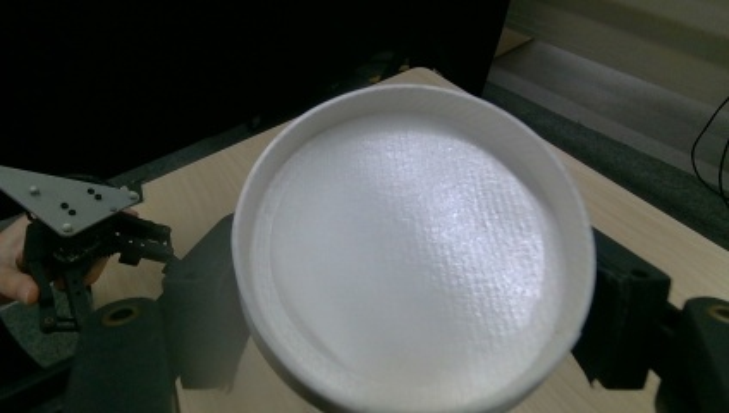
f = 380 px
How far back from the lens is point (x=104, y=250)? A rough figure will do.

319 mm

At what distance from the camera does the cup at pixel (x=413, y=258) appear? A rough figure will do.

74 mm

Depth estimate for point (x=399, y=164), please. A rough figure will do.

82 mm

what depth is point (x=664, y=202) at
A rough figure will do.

1351 mm

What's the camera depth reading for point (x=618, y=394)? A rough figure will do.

316 mm

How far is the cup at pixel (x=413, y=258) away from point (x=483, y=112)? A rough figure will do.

35 mm

